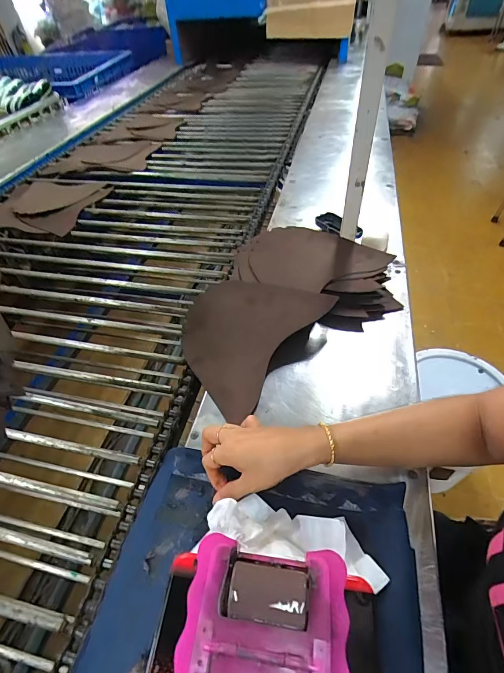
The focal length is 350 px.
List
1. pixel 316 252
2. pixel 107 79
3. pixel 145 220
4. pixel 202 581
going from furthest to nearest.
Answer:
pixel 107 79 > pixel 145 220 > pixel 316 252 > pixel 202 581

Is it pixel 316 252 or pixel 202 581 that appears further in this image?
pixel 316 252

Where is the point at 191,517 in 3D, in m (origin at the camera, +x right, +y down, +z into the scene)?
(-0.068, 0.203, 0.390)

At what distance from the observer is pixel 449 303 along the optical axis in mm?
1579

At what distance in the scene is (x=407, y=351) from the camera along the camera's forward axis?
536 mm

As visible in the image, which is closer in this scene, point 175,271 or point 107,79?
point 175,271

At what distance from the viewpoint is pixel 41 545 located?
0.400 metres

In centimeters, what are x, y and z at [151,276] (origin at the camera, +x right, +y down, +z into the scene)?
(-21.8, -13.1, 75.7)

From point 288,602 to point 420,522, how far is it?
222 millimetres

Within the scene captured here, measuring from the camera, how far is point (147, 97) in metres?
1.662

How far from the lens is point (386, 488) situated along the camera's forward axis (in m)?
0.386

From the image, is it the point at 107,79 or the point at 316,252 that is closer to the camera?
the point at 316,252

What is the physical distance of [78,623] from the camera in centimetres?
35.0

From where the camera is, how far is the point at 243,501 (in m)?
0.390

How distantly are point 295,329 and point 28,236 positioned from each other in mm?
752

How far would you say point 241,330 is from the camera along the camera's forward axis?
0.560m

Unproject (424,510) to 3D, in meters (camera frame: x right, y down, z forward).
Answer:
(0.192, 0.194, 0.387)

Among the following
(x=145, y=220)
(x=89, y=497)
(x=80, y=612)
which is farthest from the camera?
(x=145, y=220)

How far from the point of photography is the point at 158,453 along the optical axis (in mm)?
466

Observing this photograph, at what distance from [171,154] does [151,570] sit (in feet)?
4.014

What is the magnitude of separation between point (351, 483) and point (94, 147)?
55.58 inches

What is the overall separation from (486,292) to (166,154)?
1504mm

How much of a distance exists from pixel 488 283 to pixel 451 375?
966 mm
